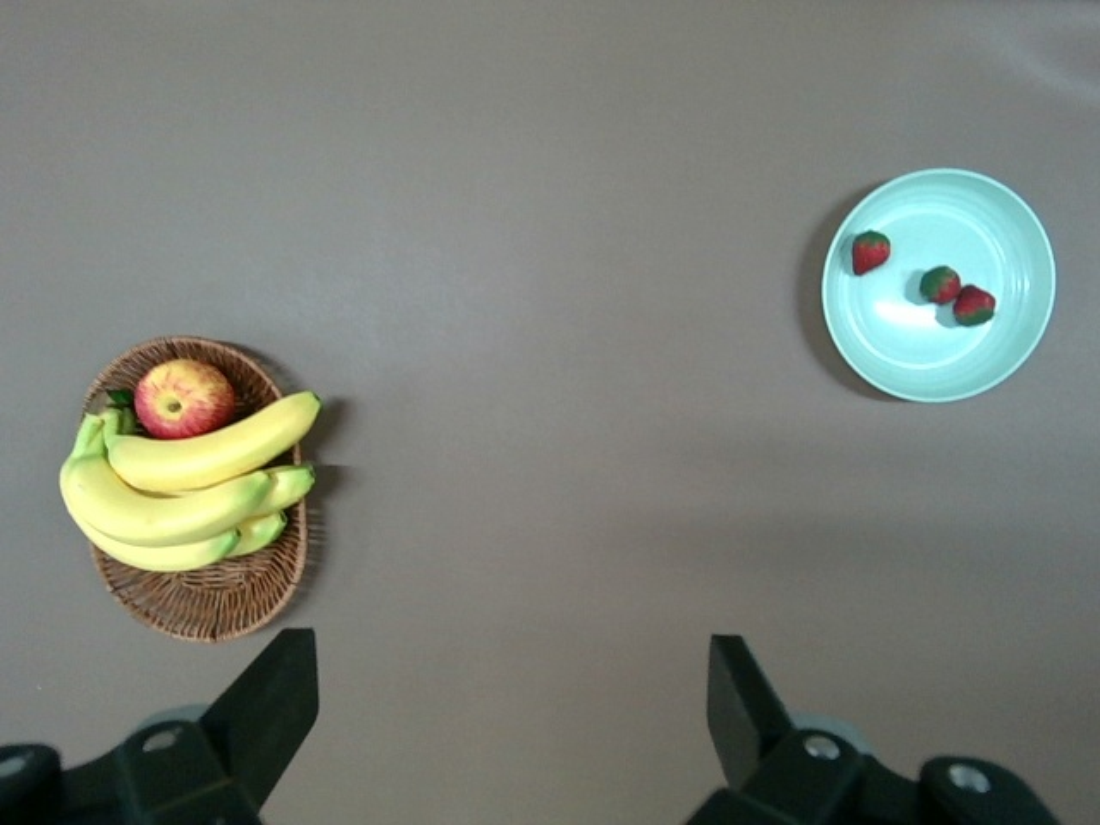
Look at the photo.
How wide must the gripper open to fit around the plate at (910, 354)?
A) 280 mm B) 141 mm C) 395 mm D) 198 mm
D)

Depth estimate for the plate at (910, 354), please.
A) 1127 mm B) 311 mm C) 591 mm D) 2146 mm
C)

